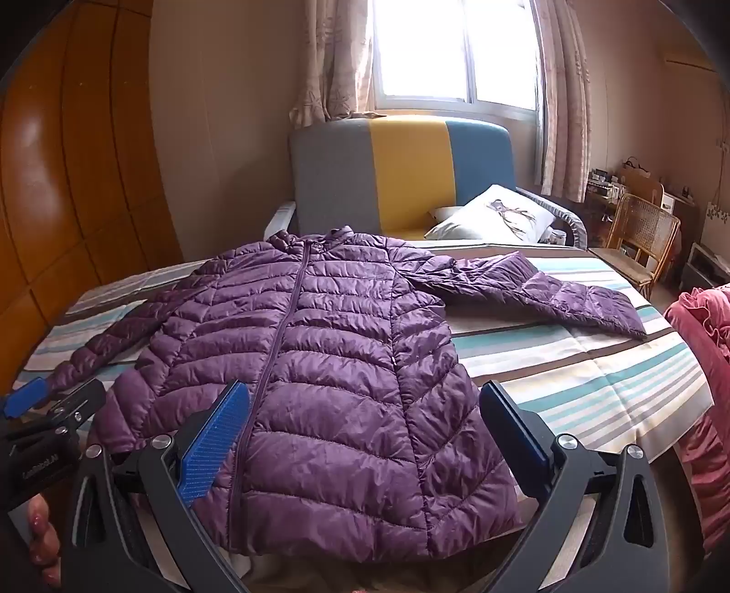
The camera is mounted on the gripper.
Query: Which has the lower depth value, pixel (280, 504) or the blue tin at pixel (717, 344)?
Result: no blue tin visible
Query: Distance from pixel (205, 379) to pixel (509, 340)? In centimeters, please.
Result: about 36.9 cm
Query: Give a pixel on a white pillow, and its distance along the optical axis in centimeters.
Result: (492, 219), 86.1 cm
